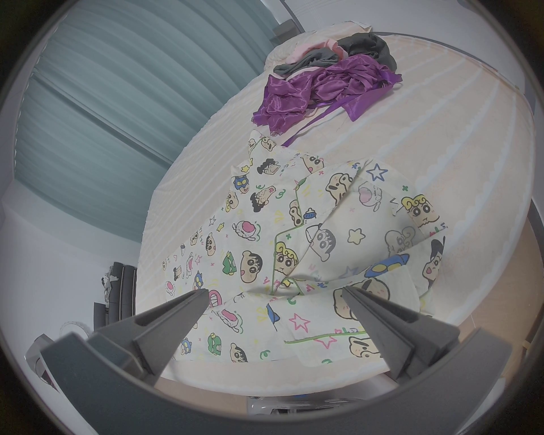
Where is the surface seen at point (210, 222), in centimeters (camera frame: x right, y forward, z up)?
(-15.2, 35.0, -1.2)

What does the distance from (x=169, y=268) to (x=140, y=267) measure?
1.870 ft

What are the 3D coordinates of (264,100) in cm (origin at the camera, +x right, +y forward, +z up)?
(-2.1, 39.4, 37.6)

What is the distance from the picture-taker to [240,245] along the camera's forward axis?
10.41 inches

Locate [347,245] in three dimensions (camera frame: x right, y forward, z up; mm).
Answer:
(97, 172, -35)

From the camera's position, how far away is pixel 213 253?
30.3 centimetres

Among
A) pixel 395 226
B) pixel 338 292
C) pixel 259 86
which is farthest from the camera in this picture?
pixel 259 86

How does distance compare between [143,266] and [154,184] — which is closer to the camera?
[143,266]

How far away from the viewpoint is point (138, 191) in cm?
137.5

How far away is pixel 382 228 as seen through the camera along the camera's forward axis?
15.2cm

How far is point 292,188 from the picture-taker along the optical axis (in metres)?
0.24

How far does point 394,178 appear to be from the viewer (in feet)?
0.49

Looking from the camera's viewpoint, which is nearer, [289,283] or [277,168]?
[289,283]

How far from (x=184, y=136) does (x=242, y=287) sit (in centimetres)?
159.3

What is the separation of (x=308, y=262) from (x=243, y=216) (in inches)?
6.27

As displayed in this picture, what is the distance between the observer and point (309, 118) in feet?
1.00

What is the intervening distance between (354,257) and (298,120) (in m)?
0.32

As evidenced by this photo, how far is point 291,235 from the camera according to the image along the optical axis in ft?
0.70

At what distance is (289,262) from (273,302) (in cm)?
5.9

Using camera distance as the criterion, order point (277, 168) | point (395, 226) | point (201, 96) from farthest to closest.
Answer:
point (201, 96) → point (277, 168) → point (395, 226)

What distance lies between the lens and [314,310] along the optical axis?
130 mm

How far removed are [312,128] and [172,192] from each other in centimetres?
78.2

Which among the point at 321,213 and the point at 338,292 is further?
the point at 321,213
